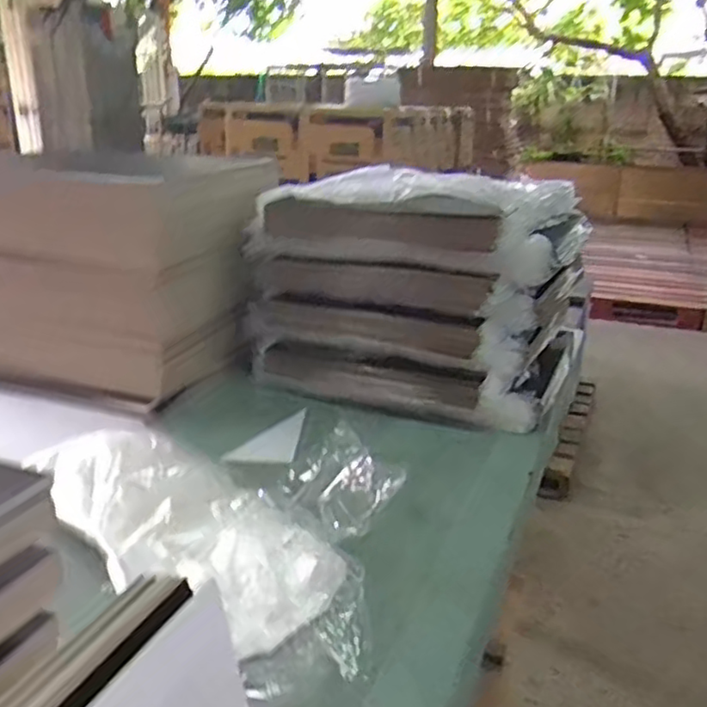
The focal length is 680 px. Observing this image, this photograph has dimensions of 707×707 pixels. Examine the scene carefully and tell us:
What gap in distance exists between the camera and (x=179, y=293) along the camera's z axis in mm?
1240

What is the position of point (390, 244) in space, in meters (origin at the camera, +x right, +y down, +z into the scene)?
(0.055, -0.163, 1.021)

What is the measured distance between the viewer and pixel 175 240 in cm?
128.1

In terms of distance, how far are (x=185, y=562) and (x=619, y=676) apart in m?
1.587

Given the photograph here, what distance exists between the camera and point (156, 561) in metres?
0.693

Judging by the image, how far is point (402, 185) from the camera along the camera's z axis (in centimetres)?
103.0

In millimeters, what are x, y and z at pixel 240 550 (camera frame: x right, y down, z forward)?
(-111, 193, 668)

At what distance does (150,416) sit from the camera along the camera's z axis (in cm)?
107.2

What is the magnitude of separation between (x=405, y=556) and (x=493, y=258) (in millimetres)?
439

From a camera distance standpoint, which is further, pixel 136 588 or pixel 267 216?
pixel 267 216

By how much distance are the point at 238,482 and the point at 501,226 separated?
479 millimetres

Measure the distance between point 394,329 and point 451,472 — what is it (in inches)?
9.59

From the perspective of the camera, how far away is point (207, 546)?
698 mm

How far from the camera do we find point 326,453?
90.4 centimetres

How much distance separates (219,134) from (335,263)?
67.25 inches

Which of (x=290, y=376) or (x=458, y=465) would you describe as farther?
(x=290, y=376)

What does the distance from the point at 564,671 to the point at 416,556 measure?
48.85 inches

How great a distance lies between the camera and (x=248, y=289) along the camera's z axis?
1.220 m

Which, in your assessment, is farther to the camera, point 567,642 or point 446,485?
point 567,642

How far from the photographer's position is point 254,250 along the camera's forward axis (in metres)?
1.184

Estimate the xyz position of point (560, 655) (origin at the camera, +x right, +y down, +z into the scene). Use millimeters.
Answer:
(545, 796, 1794)

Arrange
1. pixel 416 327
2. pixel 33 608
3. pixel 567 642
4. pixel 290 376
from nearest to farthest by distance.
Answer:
pixel 33 608 < pixel 416 327 < pixel 290 376 < pixel 567 642

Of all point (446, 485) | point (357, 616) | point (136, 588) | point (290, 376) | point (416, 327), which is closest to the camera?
point (136, 588)
